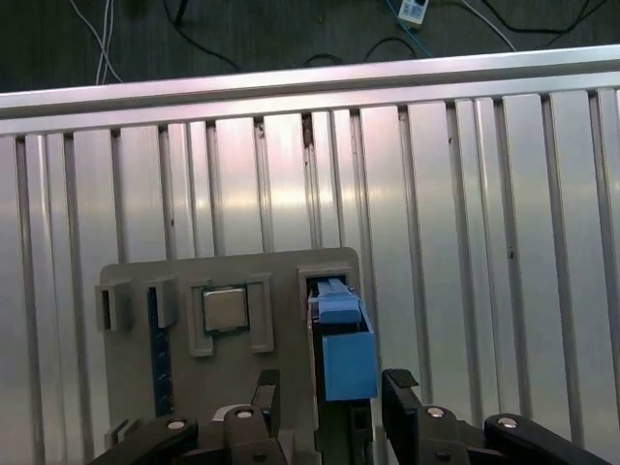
> Find the distance between the spot at (523, 26) and the camera. A rough figure will do. Use a full sentence.
From the lens, the spot at (523, 26) is about 1173 mm away.
> Depth estimate for the spot at (285, 103), please. A rough figure will do. Use a full sentence.
The spot at (285, 103) has a depth from the camera of 318 mm.
> what's the real distance the disk at (344, 354) to the grey fixture at (233, 272)
A rough figure will do. Use a full sentence.
The actual distance between the disk at (344, 354) and the grey fixture at (233, 272) is close to 170 mm.
> Along the viewing direction, how far away is the disk at (344, 354)? A rough figure will do. Use a full sentence.
The camera sees the disk at (344, 354) at a depth of 153 mm.
> How far away does the grey fixture at (233, 272) sit from the point where this was shot? A rough figure will do. Use a full sentence.
In camera coordinates, the grey fixture at (233, 272) has a depth of 305 mm.
> Which one is deeper in the image, the spot at (296, 133) or the spot at (137, 17)? Use a full sentence.
Of the pair the spot at (137, 17) and the spot at (296, 133), the one farther out is the spot at (137, 17).
> what is distance of the spot at (441, 350) to the camera
A rough figure will do. Use a full sentence.
From the lens, the spot at (441, 350) is about 313 mm away.
> Looking at this photo, what's the depth of the spot at (558, 45)? A rough figure will do. Use a full sentence.
The depth of the spot at (558, 45) is 1174 mm.
